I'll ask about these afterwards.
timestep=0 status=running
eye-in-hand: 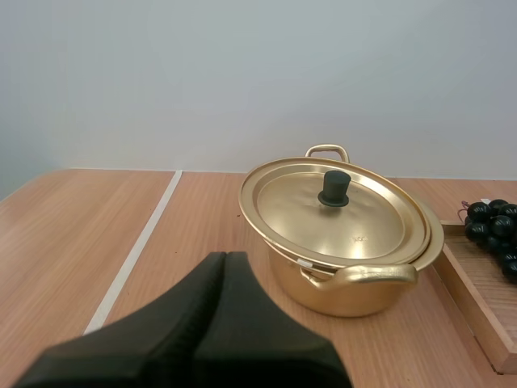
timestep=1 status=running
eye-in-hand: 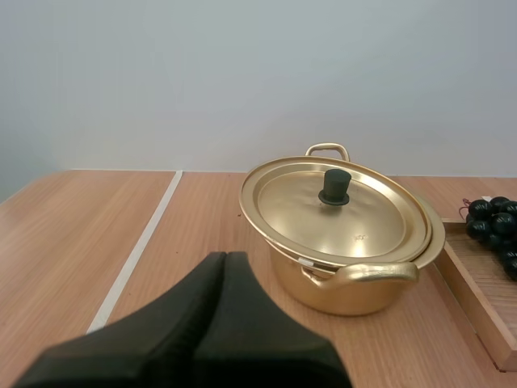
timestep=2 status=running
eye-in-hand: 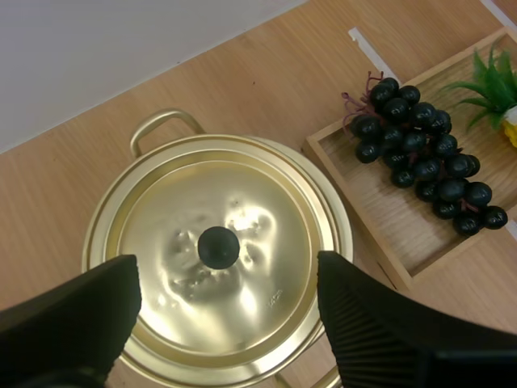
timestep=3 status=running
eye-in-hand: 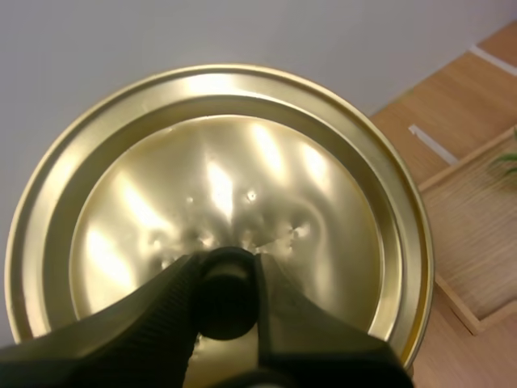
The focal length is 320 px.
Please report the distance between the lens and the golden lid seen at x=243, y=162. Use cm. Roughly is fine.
15
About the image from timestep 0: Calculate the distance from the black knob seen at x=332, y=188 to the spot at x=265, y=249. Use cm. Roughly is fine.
11
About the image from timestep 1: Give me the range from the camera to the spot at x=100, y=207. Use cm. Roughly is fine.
41
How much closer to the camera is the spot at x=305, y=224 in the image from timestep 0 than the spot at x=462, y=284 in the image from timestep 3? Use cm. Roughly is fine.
8
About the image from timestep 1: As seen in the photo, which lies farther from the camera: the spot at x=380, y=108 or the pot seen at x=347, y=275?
spot at x=380, y=108
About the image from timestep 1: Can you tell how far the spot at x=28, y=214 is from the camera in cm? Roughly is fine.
39
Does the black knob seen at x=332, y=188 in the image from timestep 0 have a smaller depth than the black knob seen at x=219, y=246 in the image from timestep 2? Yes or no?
No
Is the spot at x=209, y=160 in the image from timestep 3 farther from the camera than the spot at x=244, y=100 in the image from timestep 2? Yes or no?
No
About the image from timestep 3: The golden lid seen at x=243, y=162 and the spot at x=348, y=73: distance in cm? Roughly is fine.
31
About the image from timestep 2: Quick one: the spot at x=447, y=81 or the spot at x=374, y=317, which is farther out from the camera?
spot at x=447, y=81
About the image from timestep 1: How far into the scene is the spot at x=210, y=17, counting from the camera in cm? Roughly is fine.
39
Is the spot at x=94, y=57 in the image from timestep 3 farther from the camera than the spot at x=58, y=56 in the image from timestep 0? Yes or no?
No
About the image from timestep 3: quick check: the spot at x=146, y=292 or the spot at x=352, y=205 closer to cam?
spot at x=146, y=292
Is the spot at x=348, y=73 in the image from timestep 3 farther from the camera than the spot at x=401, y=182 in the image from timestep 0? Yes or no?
No
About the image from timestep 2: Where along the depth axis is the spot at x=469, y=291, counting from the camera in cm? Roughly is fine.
29
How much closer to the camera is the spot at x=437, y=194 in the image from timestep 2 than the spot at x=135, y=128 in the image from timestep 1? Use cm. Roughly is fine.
19
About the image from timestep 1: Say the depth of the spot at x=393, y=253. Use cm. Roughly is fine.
23
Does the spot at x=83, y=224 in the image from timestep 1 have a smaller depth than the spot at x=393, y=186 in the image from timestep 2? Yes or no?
No
